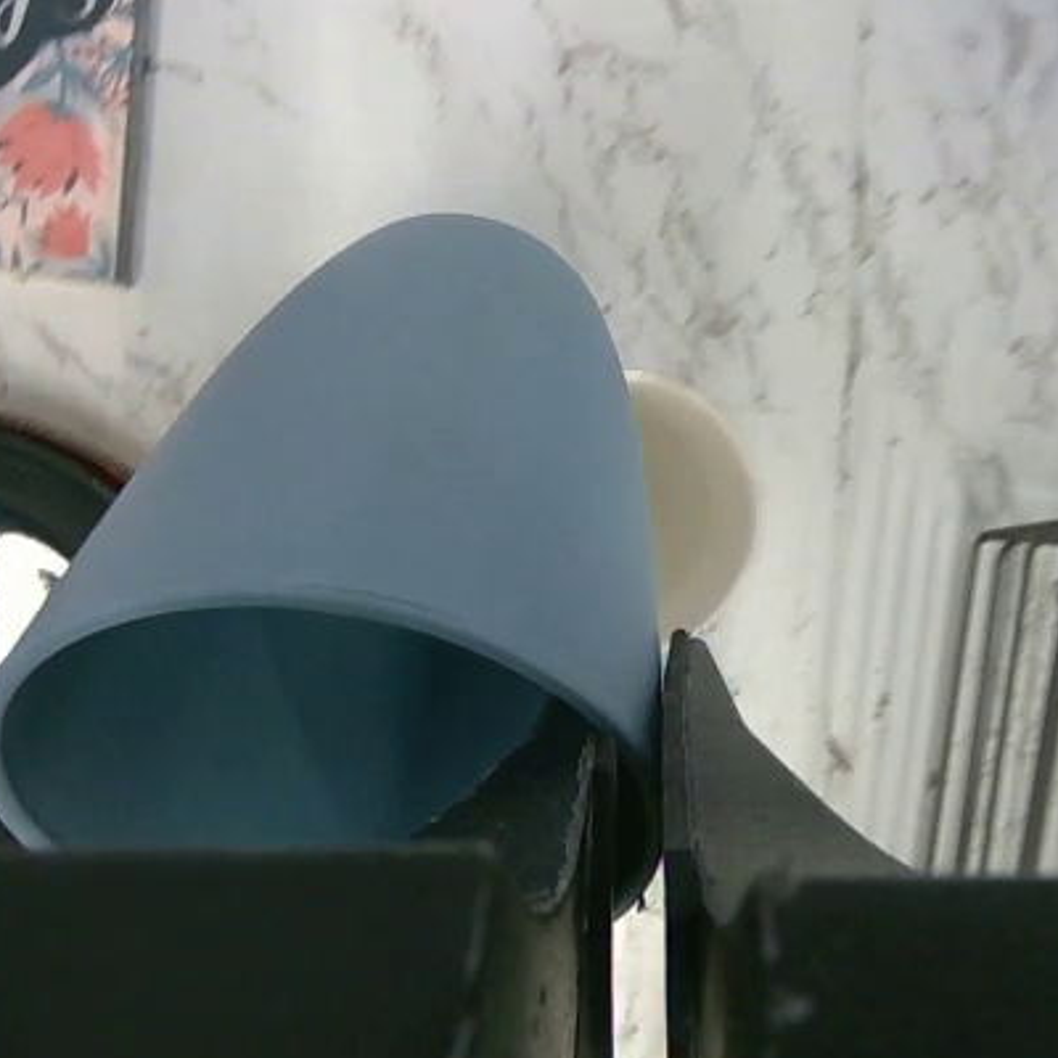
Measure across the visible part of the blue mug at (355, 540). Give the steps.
Physical span ≈ 6.6 cm
Opposite edges: (104, 517), (654, 569)
Apparent span = sqrt((654 - 104)^2 + (569 - 517)^2) = 552 px
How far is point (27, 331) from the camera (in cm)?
33.9
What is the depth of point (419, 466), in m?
0.12
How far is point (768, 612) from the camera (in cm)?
42.6
